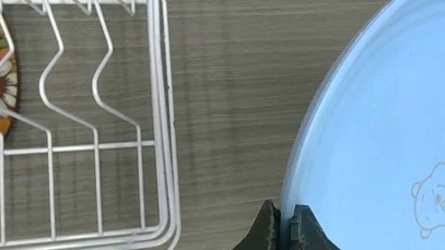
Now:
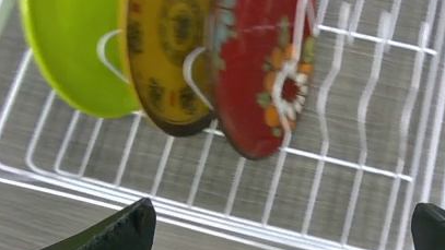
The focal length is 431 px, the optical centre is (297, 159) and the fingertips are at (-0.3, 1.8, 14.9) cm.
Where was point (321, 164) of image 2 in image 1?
[50, 156]
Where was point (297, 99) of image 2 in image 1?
[8, 91]
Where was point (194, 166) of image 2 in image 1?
out of view
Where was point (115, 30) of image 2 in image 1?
out of view
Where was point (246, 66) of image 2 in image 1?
out of view
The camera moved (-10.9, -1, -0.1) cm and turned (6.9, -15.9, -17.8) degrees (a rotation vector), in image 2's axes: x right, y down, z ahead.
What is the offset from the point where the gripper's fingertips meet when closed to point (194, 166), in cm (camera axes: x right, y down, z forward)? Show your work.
Same point in image 1: out of view, so can't triangulate
Depth ≈ 35.5 cm
Right of the camera = (x - centre x) * depth / focal length = (194 - 297) * 35.5 / 431 = -8.5 cm
Down from the camera = (y - centre y) * depth / focal length = (166 - 159) * 35.5 / 431 = 0.6 cm
From the fingertips = (right, down, depth) - fingertips = (-8.5, 0.6, 35.5) - (-0.3, 1.8, 14.9) = (-8.2, -1.2, 20.6) cm
Between the fingers? no
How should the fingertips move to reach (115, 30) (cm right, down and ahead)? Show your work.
Same point in image 1: out of view, so can't triangulate
Depth ≈ 29.6 cm
Right of the camera ≈ -12.6 cm
Down from the camera ≈ -9.0 cm
From the fingertips = (right, down, depth) - fingertips = (-12.6, -9.0, 29.6) - (-0.3, 1.8, 14.9) = (-12.3, -10.8, 14.7) cm
Between the fingers? no
